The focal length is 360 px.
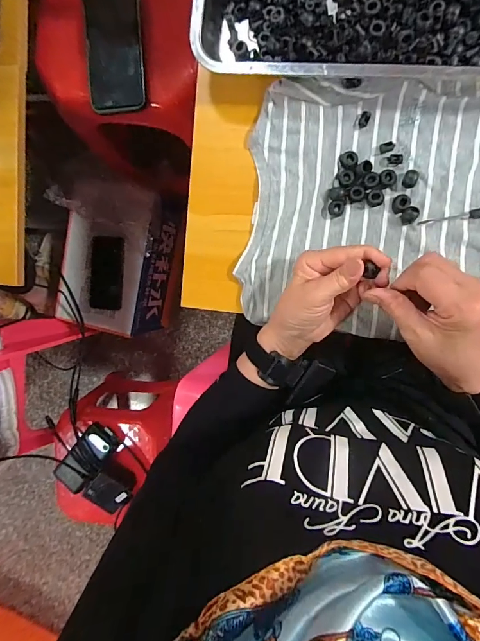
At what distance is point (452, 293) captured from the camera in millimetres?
286

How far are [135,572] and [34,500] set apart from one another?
1142mm

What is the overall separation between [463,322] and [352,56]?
0.274 meters

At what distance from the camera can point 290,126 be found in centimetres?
38.9

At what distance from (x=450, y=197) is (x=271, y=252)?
19.0cm

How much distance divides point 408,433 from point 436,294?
0.137 m

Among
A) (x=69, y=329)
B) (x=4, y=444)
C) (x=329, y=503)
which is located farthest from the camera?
(x=69, y=329)

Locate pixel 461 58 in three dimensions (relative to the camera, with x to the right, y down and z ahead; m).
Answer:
(0.208, -0.246, 0.340)

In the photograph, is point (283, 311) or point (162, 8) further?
point (162, 8)

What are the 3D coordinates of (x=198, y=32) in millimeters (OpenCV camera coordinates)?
(-42, -291, 366)

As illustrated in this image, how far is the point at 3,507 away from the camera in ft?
3.940

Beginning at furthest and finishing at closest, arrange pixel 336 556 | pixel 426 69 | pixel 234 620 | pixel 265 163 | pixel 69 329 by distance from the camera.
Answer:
pixel 69 329, pixel 265 163, pixel 426 69, pixel 336 556, pixel 234 620

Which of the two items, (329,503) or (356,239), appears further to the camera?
(356,239)

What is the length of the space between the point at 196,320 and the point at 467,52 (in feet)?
2.577

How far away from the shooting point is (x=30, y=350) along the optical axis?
0.799 metres

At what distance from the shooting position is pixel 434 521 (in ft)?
0.797

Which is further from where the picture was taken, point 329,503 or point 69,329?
point 69,329

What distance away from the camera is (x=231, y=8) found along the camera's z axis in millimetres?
379

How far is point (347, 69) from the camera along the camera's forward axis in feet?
1.116

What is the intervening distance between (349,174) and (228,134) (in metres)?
0.144

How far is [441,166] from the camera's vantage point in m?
0.369

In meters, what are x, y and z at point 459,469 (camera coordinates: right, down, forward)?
(0.169, 0.115, 0.278)

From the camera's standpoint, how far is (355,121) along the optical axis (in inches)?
14.84
